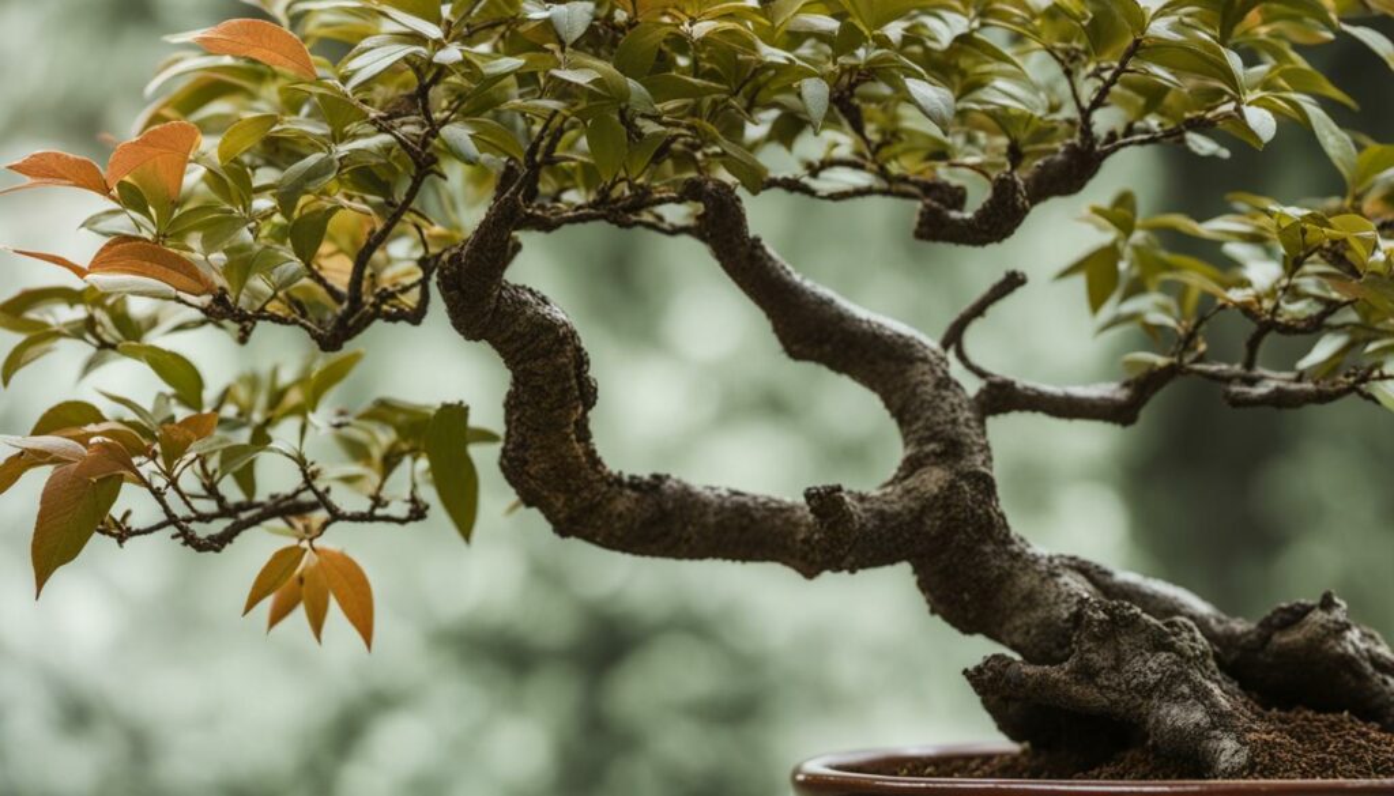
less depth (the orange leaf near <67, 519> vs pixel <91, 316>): The orange leaf near <67, 519>
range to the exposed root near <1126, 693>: 24 inches
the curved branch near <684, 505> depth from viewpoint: 24 inches
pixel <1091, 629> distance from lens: 24 inches
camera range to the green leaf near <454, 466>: 23 inches
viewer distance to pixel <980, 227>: 24 inches
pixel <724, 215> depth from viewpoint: 24 inches
